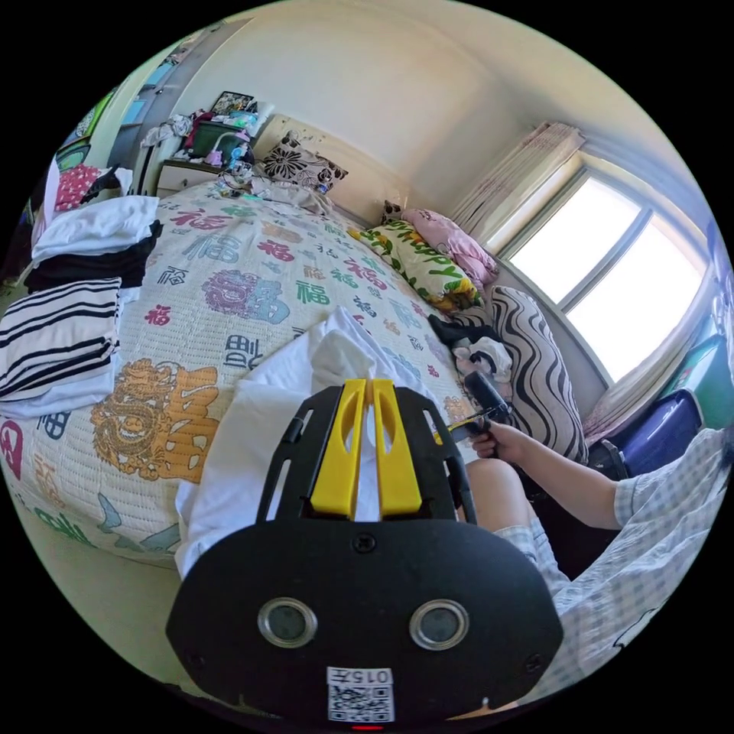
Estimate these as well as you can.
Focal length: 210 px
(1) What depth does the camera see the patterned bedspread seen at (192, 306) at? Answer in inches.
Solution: about 12.4 in
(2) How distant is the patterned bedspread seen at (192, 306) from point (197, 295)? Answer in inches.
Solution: about 1.4 in
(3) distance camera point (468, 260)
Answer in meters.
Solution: about 1.288 m
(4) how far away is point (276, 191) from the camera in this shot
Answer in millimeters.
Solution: about 1003 mm
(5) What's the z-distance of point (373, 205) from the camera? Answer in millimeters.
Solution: about 1738 mm
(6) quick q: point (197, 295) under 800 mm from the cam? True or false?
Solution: true
